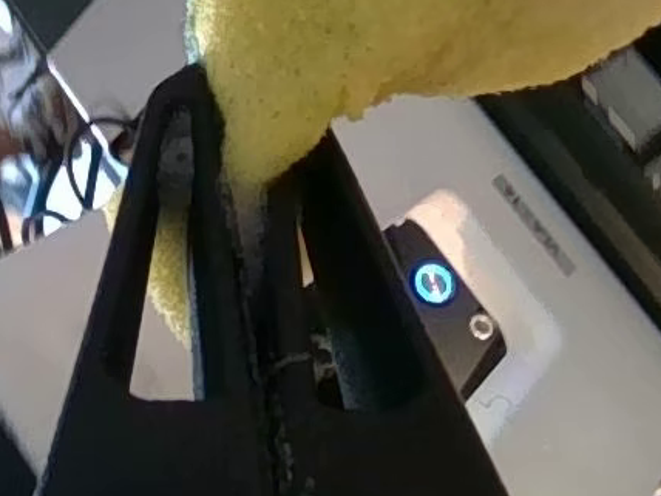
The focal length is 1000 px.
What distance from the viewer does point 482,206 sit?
0.367 meters

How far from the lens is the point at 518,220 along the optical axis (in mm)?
371

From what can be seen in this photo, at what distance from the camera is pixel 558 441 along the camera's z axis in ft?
1.137

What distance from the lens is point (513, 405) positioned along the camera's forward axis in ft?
1.132

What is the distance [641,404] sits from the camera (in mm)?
368

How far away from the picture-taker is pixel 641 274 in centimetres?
39.5

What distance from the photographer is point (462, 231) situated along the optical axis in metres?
0.361

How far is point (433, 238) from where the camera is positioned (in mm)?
358

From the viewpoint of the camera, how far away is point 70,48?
17.16 inches
